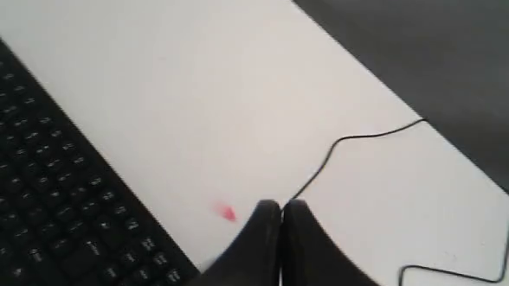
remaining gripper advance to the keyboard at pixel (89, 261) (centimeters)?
About 21.9 centimeters, forward only.

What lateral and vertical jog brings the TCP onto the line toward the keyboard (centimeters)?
Slide 16.5 centimeters to the left and 16.7 centimeters down.

